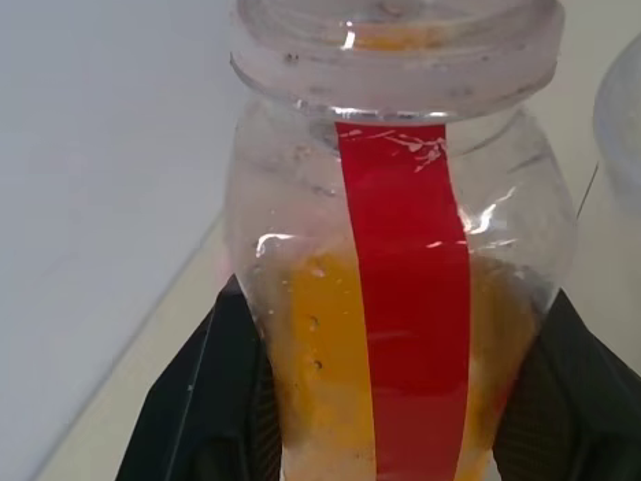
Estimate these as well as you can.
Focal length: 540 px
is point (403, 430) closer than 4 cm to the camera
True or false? False
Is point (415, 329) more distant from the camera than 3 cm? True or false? True
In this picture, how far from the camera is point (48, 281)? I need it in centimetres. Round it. 49 cm
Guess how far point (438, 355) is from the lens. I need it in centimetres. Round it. 6 cm
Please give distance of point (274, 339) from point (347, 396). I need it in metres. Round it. 0.01 m
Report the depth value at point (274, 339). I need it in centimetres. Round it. 7 cm
